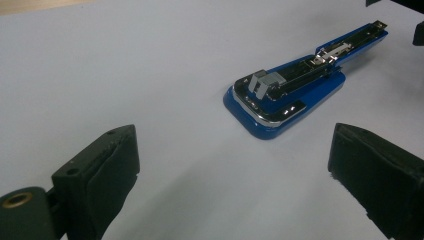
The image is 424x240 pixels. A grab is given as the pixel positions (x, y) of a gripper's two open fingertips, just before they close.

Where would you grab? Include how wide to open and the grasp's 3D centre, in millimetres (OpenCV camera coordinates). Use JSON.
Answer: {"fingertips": [[299, 59], [344, 97]], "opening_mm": 62, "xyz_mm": [112, -44, 223]}

